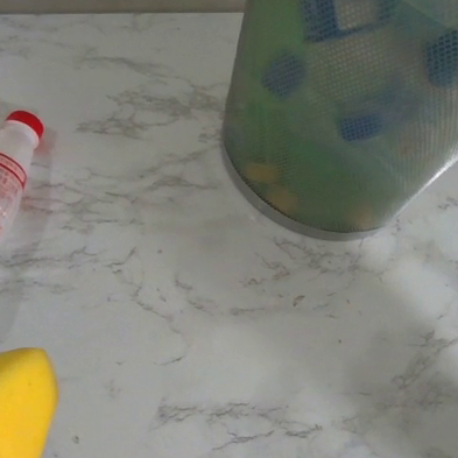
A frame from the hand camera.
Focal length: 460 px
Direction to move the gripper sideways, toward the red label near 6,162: left.
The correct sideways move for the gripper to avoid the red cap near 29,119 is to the right.
